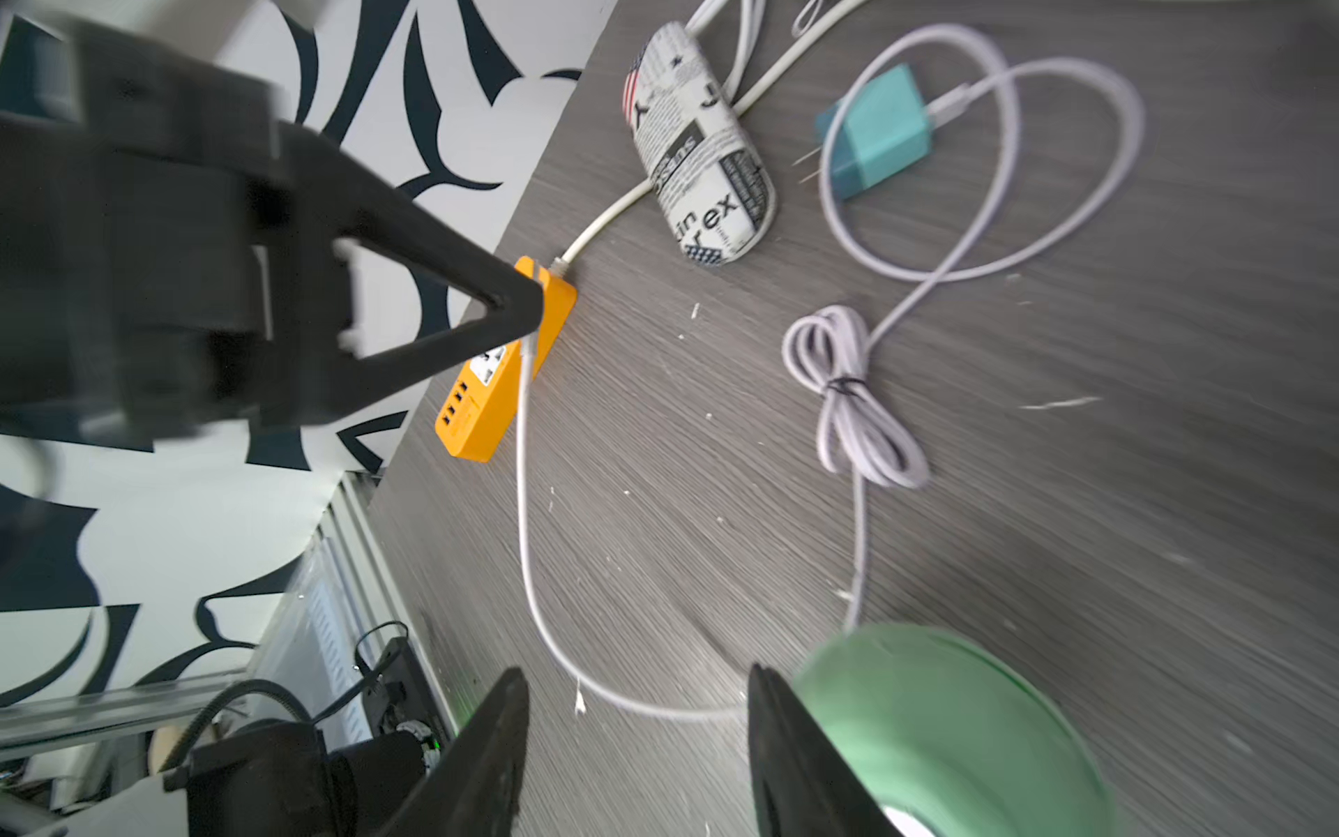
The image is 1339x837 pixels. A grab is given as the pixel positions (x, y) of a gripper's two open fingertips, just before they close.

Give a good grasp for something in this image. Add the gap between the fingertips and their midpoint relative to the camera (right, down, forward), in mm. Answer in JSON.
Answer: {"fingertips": [[805, 214], [958, 136]], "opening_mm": 74, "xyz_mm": [121, -119, 244]}

